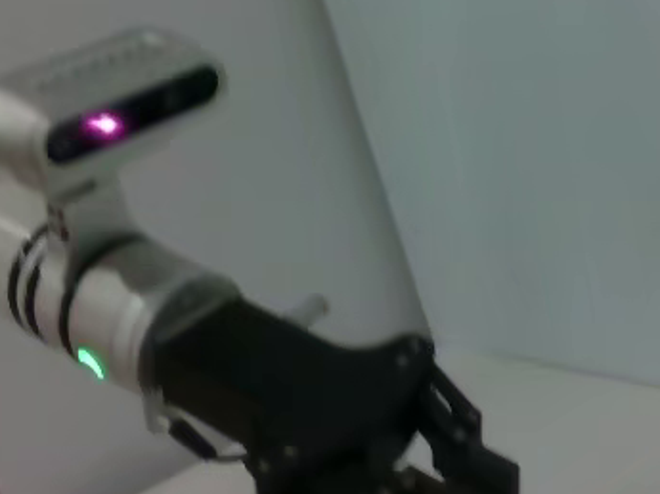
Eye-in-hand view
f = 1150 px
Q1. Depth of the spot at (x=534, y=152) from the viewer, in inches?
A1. Approximately 32.2 in.

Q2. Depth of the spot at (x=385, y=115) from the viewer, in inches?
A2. Approximately 38.4 in.

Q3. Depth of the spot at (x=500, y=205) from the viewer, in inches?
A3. Approximately 34.7 in.

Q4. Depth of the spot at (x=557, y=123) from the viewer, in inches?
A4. Approximately 30.9 in.

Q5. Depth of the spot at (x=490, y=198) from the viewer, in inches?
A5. Approximately 35.0 in.

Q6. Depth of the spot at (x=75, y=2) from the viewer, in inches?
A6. Approximately 35.2 in.

